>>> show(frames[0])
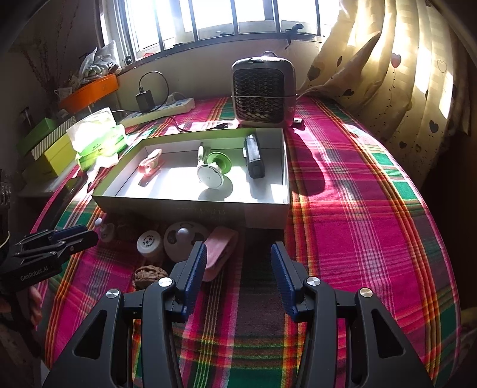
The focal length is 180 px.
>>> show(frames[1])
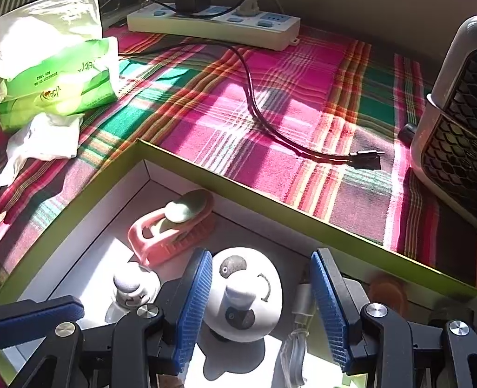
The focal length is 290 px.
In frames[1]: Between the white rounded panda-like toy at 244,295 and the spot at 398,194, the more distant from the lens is the spot at 398,194.
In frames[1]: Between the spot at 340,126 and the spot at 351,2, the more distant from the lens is the spot at 351,2.
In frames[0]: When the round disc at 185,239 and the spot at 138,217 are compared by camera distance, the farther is the spot at 138,217.
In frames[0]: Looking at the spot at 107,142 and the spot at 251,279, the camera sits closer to the spot at 251,279.
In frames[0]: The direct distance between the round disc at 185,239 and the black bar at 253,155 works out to 125 millimetres.
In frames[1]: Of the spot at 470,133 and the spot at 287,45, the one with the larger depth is the spot at 287,45.
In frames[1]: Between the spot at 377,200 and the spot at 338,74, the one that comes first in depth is the spot at 377,200.
